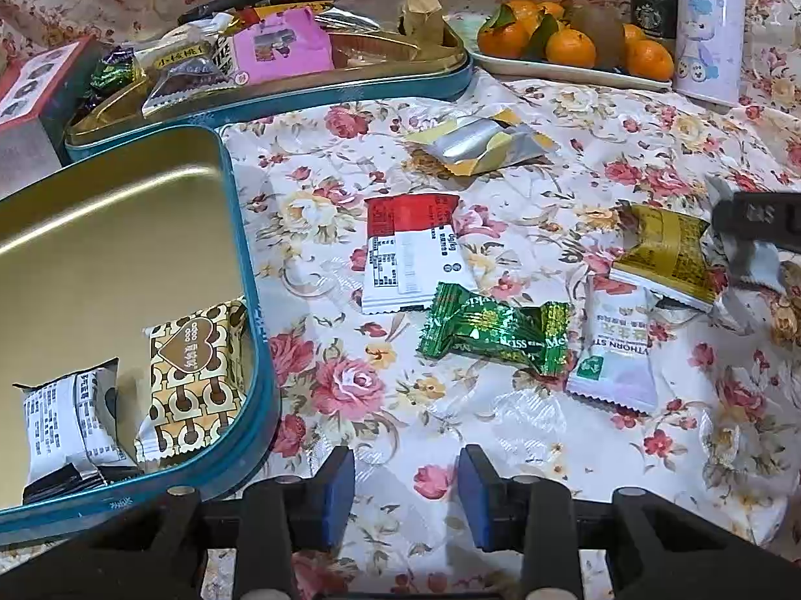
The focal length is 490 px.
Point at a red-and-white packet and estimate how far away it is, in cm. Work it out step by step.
Position in the image: (412, 254)
Endpoints: (367, 257), (458, 245)
Size in the image = sqrt((458 - 367)^2 + (257 - 245)^2) = 92 px
Physical size: about 4.1 cm
Depth = focal length * physical size / size in the image = 490 * 4.1 / 92 = 21.8 cm
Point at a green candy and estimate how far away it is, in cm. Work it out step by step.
Position in the image: (494, 329)
Endpoints: (425, 319), (566, 340)
Size in the image = sqrt((566 - 425)^2 + (340 - 319)^2) = 143 px
Physical size: about 5.7 cm
Depth = focal length * physical size / size in the image = 490 * 5.7 / 143 = 19.5 cm
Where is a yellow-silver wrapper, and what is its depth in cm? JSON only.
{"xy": [481, 143], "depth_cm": 25.1}
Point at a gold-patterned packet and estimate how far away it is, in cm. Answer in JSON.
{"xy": [198, 391], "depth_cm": 16.2}
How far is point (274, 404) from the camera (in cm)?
16.7
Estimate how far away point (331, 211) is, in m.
0.24
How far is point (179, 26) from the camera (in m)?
0.32
